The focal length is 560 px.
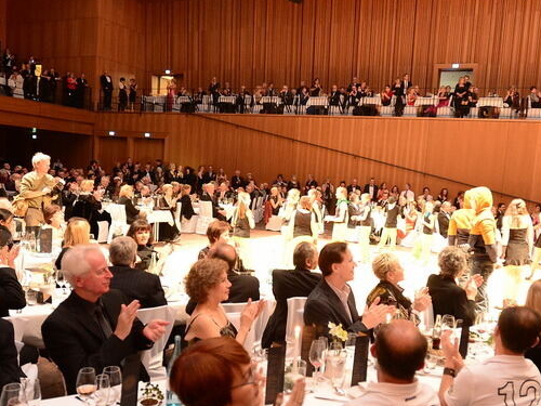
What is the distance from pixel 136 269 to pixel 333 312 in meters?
1.58

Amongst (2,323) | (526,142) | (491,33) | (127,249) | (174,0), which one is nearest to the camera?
(2,323)

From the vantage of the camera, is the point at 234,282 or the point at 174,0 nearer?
the point at 234,282

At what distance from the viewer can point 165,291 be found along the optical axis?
480cm

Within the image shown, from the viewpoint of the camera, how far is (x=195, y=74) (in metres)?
21.9

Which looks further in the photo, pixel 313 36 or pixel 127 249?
pixel 313 36

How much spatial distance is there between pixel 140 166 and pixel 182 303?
14.2m

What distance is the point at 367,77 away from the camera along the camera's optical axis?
18.8 meters

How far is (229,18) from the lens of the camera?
825 inches

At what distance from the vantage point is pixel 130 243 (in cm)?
419

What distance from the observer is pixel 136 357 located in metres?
2.23

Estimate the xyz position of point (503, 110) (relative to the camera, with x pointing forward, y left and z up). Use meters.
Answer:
(14.22, -6.12, 2.40)

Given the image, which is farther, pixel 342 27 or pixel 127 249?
pixel 342 27

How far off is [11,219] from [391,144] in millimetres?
11864

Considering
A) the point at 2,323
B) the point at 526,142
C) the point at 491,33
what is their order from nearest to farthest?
the point at 2,323
the point at 526,142
the point at 491,33

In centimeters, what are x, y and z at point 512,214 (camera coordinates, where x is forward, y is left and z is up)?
(740, -333, -16)

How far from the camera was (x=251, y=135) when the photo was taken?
713 inches

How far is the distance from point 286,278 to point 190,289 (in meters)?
1.46

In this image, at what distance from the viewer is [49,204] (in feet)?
25.7

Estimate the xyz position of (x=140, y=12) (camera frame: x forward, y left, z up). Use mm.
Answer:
(22084, 4909, 7264)

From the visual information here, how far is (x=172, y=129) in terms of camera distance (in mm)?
19613

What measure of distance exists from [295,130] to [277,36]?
4.80 m

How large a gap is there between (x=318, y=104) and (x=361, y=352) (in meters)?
14.8
